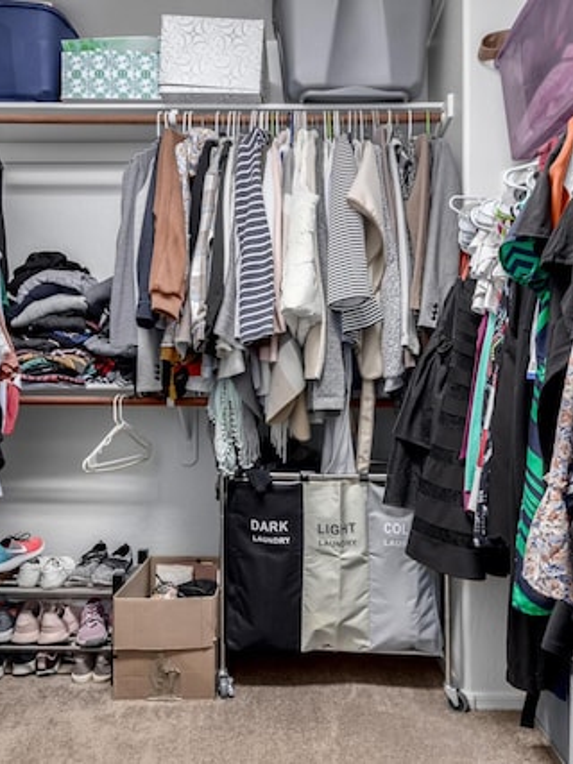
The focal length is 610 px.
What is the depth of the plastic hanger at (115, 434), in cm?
222.1
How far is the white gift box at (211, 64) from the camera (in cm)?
200.4
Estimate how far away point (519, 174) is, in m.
1.481
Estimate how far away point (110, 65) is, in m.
2.078
